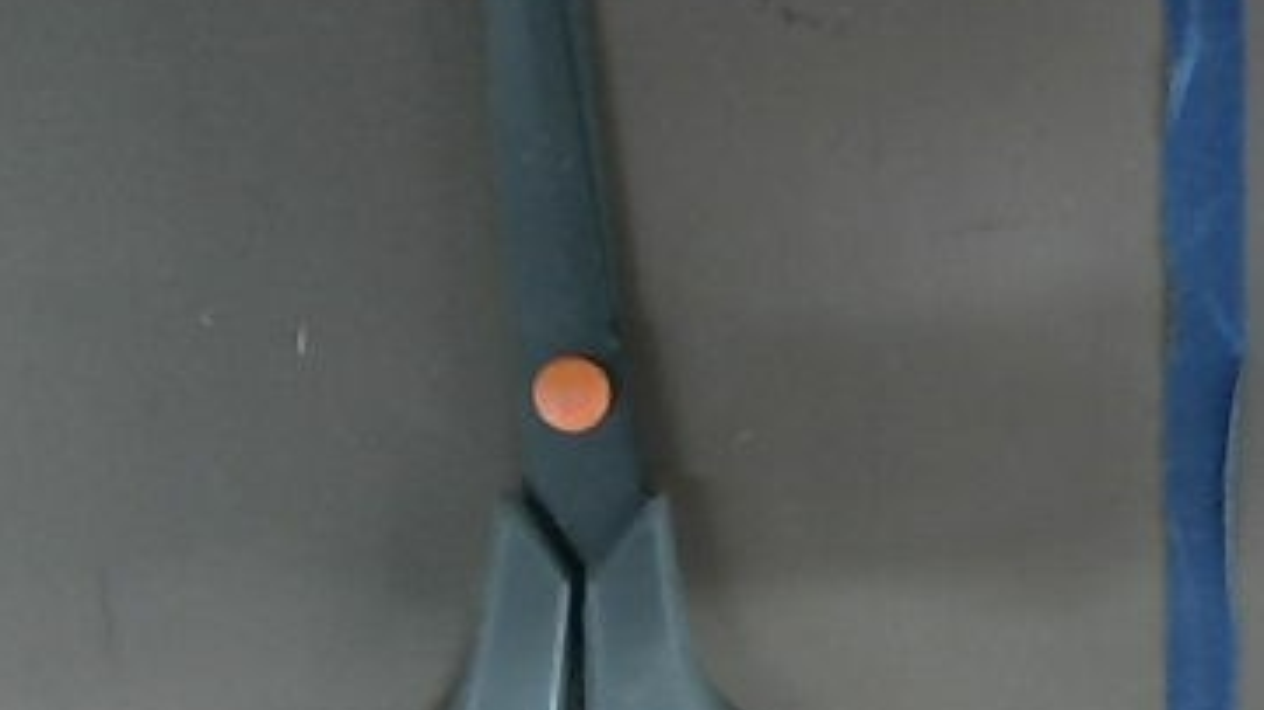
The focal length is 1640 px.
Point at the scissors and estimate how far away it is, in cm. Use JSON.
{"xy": [586, 662], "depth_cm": 22.9}
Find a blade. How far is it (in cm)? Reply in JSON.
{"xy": [586, 473], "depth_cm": 22.6}
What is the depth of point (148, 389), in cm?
23.7
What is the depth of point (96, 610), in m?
0.247
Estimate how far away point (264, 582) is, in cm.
24.5
